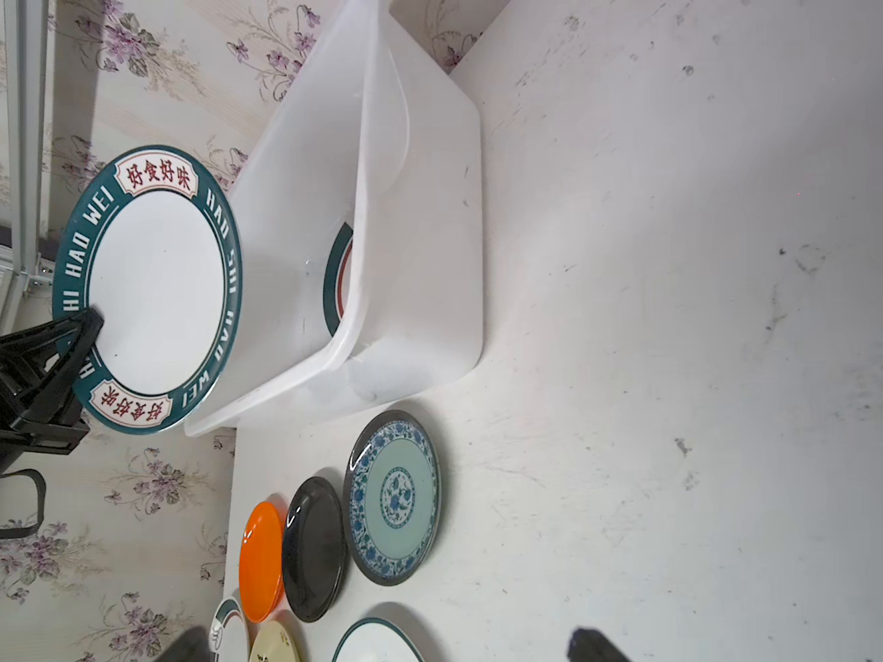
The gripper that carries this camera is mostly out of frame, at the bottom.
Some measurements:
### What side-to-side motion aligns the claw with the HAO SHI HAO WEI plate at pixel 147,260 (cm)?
left by 17.6 centimeters

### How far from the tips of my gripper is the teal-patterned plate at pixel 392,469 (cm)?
approximately 35.5 centimeters

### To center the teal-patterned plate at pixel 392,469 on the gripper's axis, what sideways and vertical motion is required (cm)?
right by 0.9 centimeters and down by 17.4 centimeters

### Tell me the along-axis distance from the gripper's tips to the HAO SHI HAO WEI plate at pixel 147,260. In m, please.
approximately 0.275 meters

